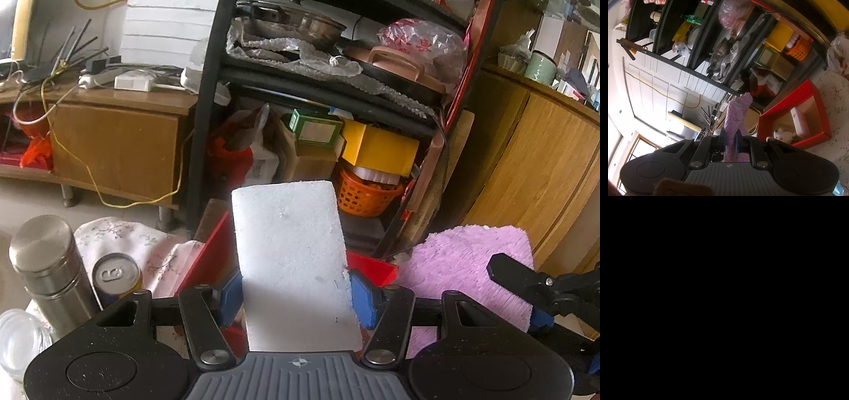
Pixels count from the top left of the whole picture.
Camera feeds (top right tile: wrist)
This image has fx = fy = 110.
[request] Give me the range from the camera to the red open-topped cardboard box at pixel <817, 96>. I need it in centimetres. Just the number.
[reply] 24.8
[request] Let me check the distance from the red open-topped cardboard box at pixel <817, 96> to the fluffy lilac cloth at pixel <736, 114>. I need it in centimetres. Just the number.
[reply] 28.1
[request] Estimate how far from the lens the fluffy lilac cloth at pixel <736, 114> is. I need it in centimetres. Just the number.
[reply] 11.5
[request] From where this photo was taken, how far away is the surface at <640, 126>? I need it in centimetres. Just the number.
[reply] 222.4
